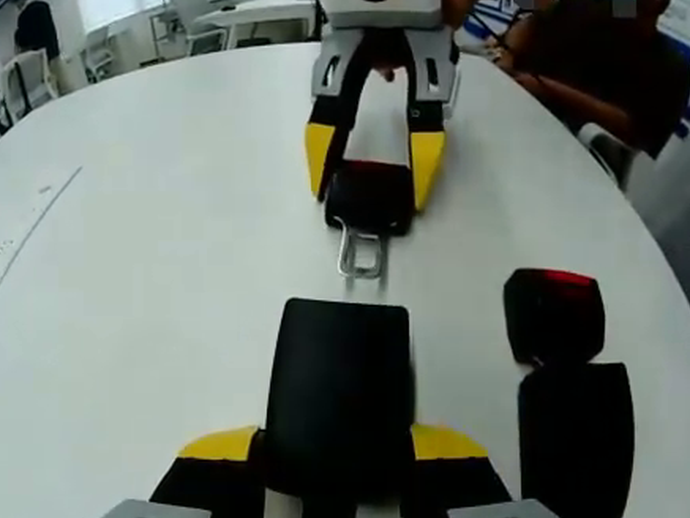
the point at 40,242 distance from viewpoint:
0.192 m
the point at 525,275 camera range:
0.145 m
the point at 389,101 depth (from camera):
0.334 m
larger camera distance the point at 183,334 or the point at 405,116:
the point at 405,116
